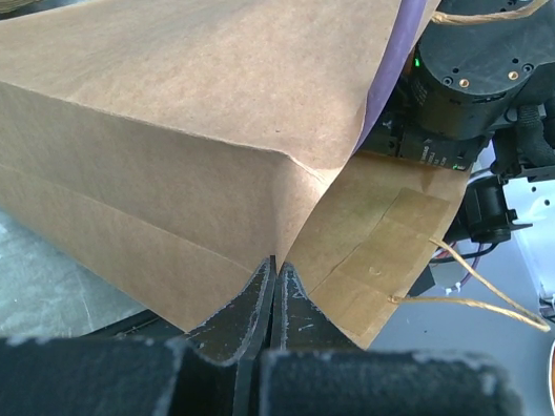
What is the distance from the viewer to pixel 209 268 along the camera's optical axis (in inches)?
6.93

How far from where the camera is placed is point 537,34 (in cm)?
18.3

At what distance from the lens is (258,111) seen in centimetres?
14.9

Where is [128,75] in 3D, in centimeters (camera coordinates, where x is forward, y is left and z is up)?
(18.6, 6.6, 5.9)

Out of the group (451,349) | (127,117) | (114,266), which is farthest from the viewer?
(451,349)

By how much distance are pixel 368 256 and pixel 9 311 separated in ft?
0.909

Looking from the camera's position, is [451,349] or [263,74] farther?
[451,349]

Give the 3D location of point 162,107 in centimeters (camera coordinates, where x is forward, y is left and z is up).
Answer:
(16.0, 4.4, 3.8)

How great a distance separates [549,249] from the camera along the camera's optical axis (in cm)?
78.6

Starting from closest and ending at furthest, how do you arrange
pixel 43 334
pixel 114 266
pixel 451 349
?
1. pixel 114 266
2. pixel 43 334
3. pixel 451 349

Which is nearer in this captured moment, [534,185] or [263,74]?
[263,74]

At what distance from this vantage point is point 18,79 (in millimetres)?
206

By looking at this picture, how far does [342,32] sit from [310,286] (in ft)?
0.487

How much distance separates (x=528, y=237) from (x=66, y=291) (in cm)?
82.9

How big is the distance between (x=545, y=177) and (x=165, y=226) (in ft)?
0.765

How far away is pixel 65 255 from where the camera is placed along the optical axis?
35.5 centimetres

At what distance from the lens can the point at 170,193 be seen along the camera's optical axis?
0.551ft

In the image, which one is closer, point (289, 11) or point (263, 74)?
point (263, 74)

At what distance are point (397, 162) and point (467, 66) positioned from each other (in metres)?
0.143

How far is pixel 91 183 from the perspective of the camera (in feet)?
0.672

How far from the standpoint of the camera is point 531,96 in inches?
8.20

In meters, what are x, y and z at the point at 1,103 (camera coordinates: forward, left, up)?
(0.219, 0.142, 0.054)

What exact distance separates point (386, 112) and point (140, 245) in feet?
0.542
